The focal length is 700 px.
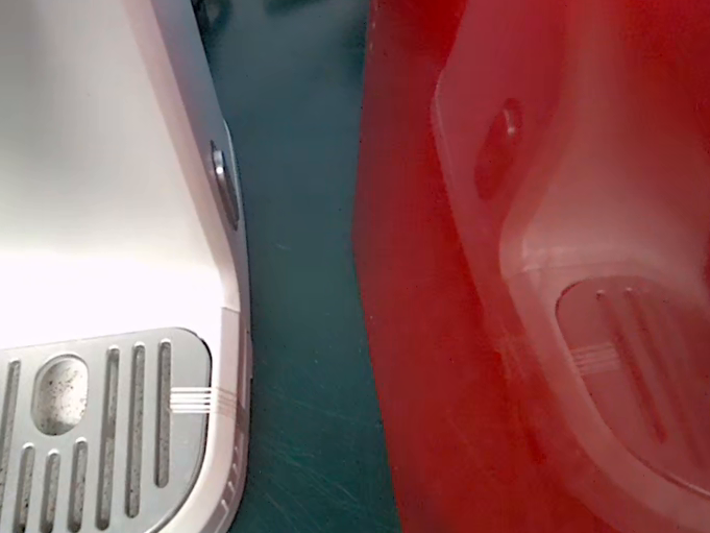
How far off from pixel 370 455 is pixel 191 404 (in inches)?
2.39

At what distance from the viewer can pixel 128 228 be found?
0.215 meters

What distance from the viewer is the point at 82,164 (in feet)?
0.639

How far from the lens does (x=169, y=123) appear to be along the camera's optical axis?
19.1cm

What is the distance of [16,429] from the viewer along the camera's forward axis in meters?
0.211

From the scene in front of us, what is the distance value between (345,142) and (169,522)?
16.9 cm

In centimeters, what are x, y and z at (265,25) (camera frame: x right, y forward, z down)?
(-4.7, 35.3, -10.5)

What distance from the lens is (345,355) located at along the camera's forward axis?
25.2 cm

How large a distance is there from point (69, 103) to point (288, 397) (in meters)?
0.116

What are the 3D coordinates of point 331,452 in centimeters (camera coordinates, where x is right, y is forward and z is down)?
(-0.9, 23.1, 5.7)

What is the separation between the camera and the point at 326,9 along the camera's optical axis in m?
0.357

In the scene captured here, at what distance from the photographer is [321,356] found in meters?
0.252

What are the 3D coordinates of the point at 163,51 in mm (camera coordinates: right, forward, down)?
(-49, 179, -50)

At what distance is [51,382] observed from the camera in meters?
0.224

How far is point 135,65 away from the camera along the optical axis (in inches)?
6.93

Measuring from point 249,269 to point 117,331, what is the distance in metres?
0.061
